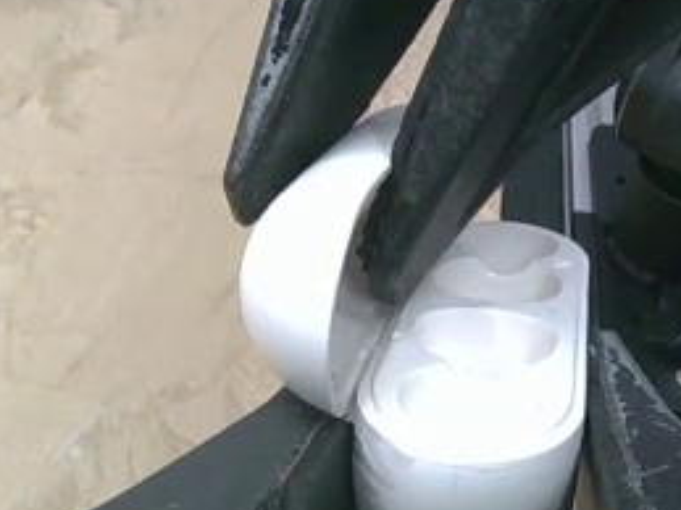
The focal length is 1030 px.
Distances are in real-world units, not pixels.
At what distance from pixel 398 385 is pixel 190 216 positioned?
0.417 metres

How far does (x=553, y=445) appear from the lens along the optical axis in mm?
101

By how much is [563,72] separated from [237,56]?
1.643ft

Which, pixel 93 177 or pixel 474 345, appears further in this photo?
pixel 93 177

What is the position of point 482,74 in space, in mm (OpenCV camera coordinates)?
(15, -19, 107)

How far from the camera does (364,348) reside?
0.380 ft

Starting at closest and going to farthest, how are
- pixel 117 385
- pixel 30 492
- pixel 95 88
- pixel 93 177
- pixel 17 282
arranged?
pixel 30 492 < pixel 117 385 < pixel 17 282 < pixel 93 177 < pixel 95 88

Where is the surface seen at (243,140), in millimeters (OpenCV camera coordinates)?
(-11, -13, 121)

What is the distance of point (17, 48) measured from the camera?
0.598m

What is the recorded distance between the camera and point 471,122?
10.9 centimetres

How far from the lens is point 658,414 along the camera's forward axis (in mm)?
103

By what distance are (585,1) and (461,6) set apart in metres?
0.014

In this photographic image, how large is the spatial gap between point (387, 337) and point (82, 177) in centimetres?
43.5

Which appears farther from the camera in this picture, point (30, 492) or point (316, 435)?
point (30, 492)

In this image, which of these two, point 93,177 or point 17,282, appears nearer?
point 17,282

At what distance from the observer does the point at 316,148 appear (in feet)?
0.402

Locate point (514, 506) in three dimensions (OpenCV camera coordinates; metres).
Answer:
(0.017, 0.025, 0.101)

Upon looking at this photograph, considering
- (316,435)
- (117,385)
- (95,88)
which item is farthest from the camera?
(95,88)

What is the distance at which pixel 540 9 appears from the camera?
103 mm

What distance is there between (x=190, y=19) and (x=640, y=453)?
0.577 metres

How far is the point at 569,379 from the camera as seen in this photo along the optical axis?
0.110m

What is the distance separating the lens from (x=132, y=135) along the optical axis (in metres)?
0.558
